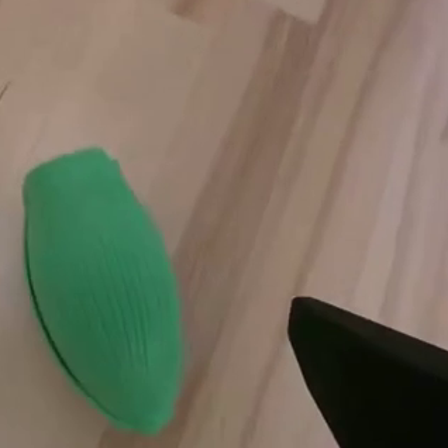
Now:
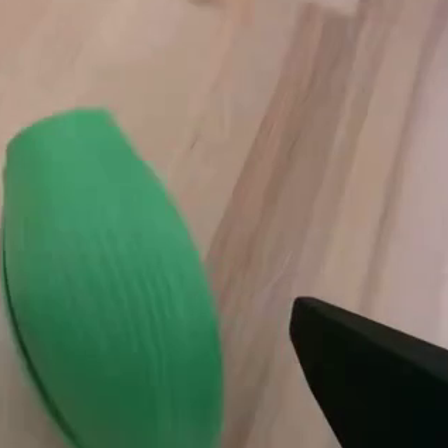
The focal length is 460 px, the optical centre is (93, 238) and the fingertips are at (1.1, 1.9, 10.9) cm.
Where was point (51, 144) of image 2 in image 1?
[60, 181]
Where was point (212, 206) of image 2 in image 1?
[184, 202]
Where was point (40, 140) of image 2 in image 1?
[51, 176]
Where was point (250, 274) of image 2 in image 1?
[212, 254]
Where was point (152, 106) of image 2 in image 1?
[140, 114]
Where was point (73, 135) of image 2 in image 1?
[78, 175]
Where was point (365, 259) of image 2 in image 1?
[304, 243]
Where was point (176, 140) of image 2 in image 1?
[158, 145]
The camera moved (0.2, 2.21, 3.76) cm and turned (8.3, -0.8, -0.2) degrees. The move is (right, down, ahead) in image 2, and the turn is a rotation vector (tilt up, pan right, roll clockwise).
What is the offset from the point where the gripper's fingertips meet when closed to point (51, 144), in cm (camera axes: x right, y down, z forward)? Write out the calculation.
Same point in image 1: (60, 181)
Lens distortion: small
Corrected for the turn = (60, 181) rotated by (-8.3, 0.8, 0.2) degrees = (67, 248)
Parallax in y = 248 - 144 = 104 px
Pixels from centre = 248 - 238 = 10 px
Depth = (focal length · move down - pixels from centre · move ahead) / parallax = (460 · 2.21 - 10 · 3.76) / 104 = (1016.6 - 37.6) / 104 = 979 / 104 = 9.4 cm
Right of the camera = (x - centre x) · depth / focal length = (51 - 93) · 9.4 / 460 = -0.9 cm
Down from the camera = (y - centre y) · depth / focal length = (144 - 238) · 9.4 / 460 = -1.9 cm
Offset = (right, down, depth) - fingertips = (-0.9, -1.9, 9.4) - (1.1, 1.9, 10.9) = (-2.0, -3.8, -1.5) cm
Between the fingers? no
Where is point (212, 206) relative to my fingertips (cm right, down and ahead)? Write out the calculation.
Same point in image 1: (184, 202)
Lens distortion: small
Corrected for the turn = (184, 202) rotated by (-8.3, 0.8, 0.2) degrees = (191, 269)
Parallax in y = 269 - 206 = 63 px
Pixels from centre = 269 - 238 = 31 px
Depth = (focal length · move down - pixels from centre · move ahead) / parallax = (460 · 2.21 - 31 · 3.76) / 63 = (1016.6 - 116.56) / 63 = 900.04 / 63 = 14.3 cm
Right of the camera = (x - centre x) · depth / focal length = (212 - 93) · 14.3 / 460 = 3.7 cm
Down from the camera = (y - centre y) · depth / focal length = (206 - 238) · 14.3 / 460 = -1.0 cm
Offset = (right, down, depth) - fingertips = (3.7, -1.0, 14.3) - (1.1, 1.9, 10.9) = (2.6, -2.9, 3.4) cm
Between the fingers? no
